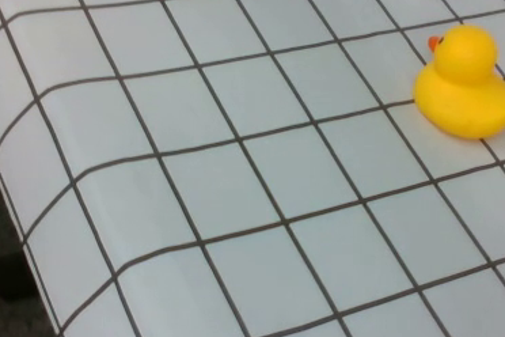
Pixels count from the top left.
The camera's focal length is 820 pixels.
Side to side, the width of the yellow duck is about 3.9 cm.
